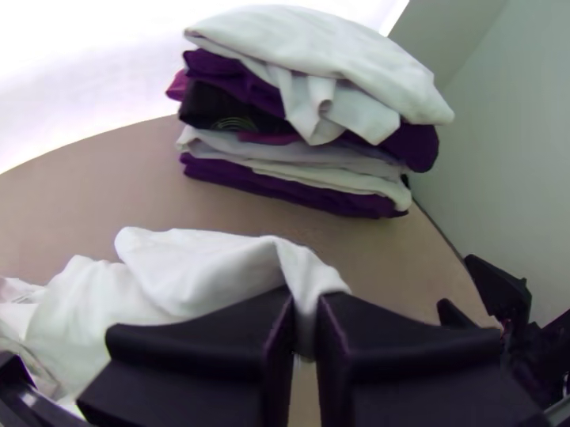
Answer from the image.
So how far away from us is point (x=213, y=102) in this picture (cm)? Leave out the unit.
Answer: 28.0
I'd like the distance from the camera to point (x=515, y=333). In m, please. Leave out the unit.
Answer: 0.176
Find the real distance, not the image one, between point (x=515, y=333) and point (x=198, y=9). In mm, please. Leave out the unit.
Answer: 622
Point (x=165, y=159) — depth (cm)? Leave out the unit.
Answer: 36.1
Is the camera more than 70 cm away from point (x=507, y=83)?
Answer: Yes.
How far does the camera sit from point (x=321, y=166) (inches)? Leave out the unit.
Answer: 13.4
